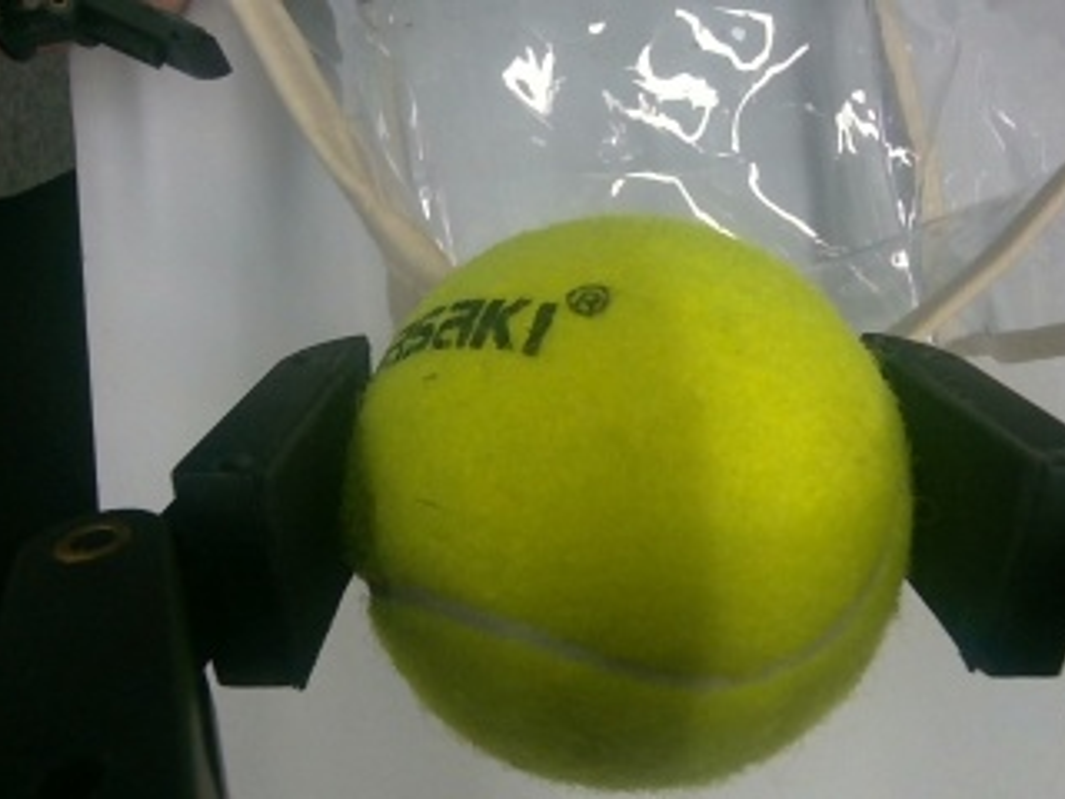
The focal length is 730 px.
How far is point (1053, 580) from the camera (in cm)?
7.2
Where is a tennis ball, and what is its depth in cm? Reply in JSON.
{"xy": [627, 507], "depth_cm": 6.7}
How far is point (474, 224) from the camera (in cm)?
34.2
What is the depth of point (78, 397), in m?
0.403
